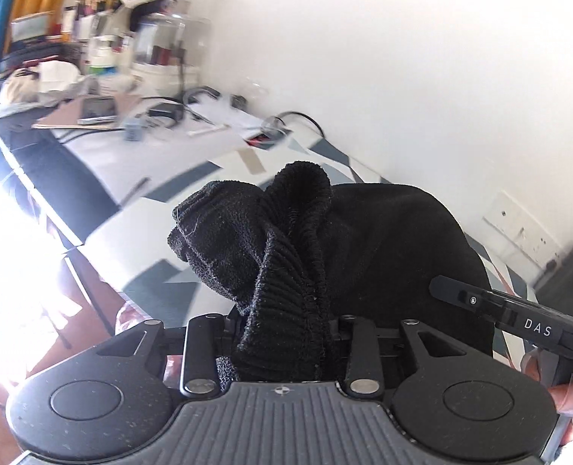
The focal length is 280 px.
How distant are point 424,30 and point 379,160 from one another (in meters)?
0.364

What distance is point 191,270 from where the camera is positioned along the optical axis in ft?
0.994

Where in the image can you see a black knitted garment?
[375, 244]

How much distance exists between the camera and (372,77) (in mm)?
586

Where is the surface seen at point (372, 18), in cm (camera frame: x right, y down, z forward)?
(20.4, -50.6, 50.1)

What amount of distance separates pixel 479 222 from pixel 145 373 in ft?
2.566

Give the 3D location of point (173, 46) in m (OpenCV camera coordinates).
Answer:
(-0.300, -0.501, 0.592)

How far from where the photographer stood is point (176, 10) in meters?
0.608

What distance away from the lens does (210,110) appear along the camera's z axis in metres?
0.648

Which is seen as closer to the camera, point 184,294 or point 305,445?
point 305,445

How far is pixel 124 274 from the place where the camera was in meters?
0.268

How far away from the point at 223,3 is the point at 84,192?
71.3 centimetres

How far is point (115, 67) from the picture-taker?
0.582 metres

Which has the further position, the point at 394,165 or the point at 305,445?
the point at 394,165

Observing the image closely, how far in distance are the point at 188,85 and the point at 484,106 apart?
79.5 centimetres

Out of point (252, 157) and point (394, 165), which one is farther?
point (394, 165)

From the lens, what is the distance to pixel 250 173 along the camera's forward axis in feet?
1.608

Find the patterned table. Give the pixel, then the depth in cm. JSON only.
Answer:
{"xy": [155, 290], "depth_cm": 27.1}

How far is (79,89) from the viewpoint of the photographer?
1.678 feet
